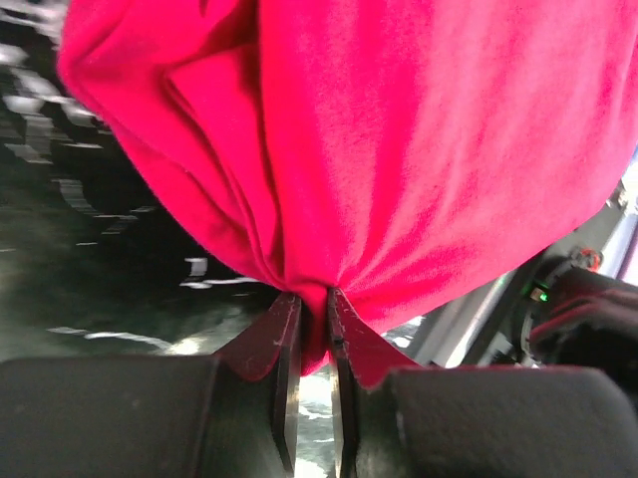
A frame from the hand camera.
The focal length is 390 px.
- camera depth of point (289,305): 11.5 centimeters
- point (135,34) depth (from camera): 9.4 centimeters
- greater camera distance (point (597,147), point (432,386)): point (597,147)
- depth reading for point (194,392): 3.7 centimeters
